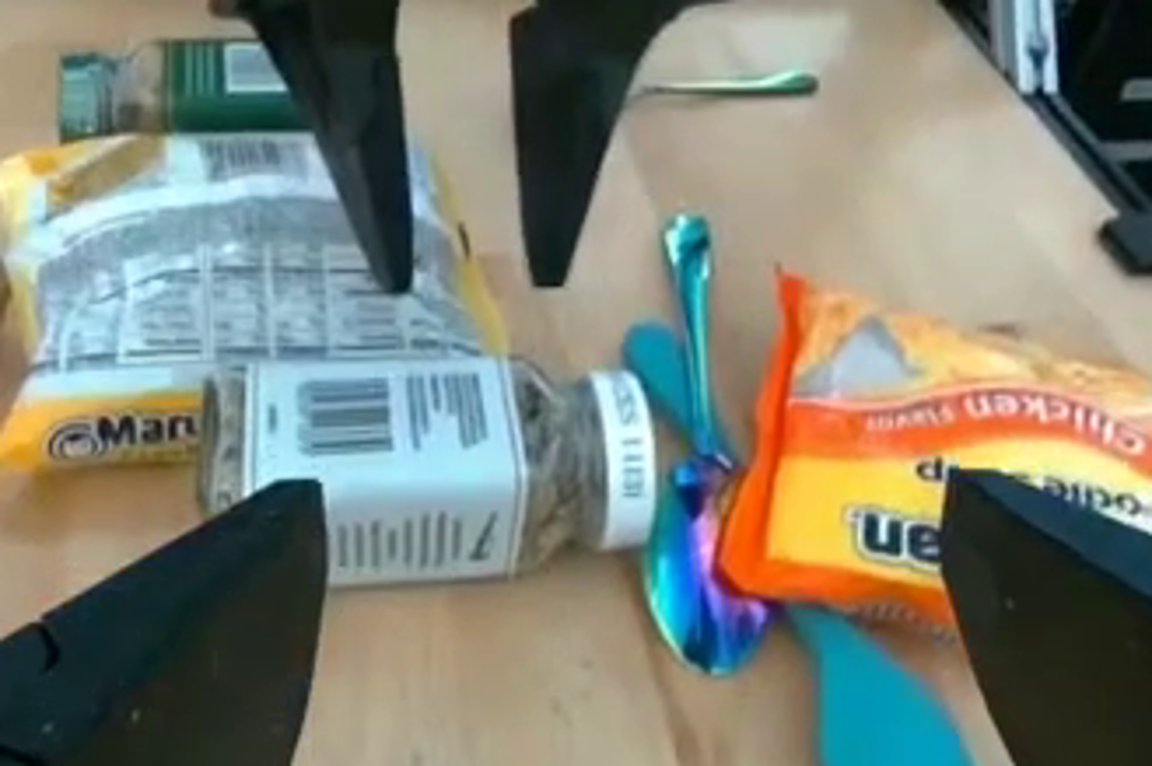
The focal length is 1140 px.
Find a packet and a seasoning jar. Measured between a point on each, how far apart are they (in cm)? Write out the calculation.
Packet: pixel (187, 271), depth ≈ 29.4 cm
Seasoning jar: pixel (484, 463), depth ≈ 26.1 cm
Gap in the image plane ≈ 9.0 cm
Depth gap = 29.4 − 26.1 = 3.3 cm
Distance = √(gap in the image plane² + depth gap²) = √(9.0² + 3.3²) = 9.6 cm
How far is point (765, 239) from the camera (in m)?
0.40
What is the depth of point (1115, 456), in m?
0.29
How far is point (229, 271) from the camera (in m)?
0.29
